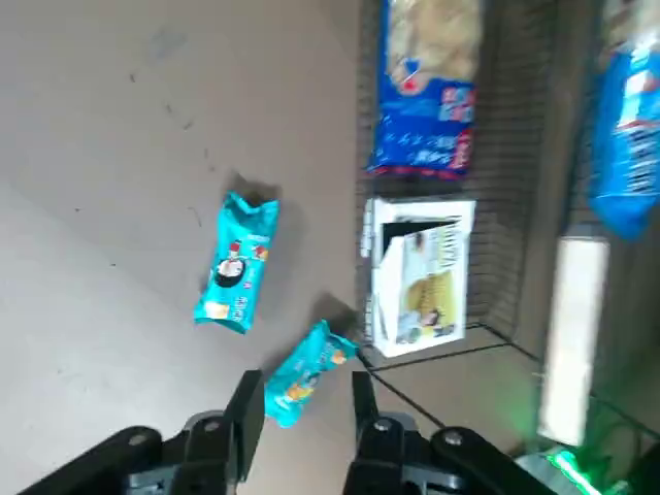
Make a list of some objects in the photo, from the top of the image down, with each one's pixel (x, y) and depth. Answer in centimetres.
- blue snack bag: [429, 48], 35.0 cm
- black wire basket: [527, 176], 46.9 cm
- blue snack bag: [625, 189], 25.3 cm
- teal snack bag: [245, 232], 35.7 cm
- teal snack bag: [287, 393], 40.6 cm

